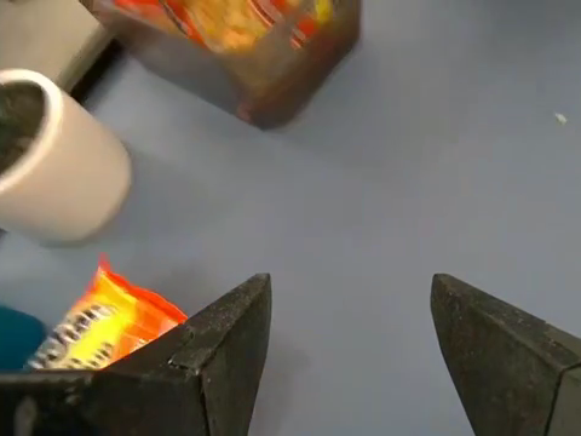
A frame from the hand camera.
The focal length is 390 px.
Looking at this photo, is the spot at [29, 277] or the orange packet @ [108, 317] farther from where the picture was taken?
the spot at [29, 277]
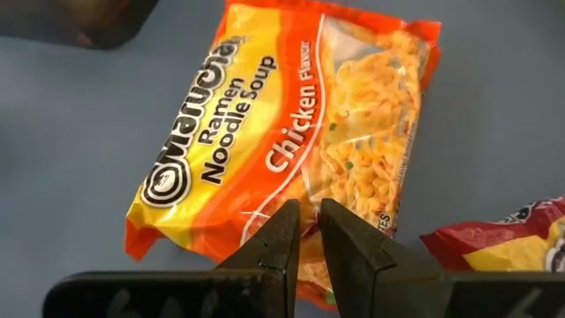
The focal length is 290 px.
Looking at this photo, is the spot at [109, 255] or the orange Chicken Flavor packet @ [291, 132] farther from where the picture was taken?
the spot at [109, 255]
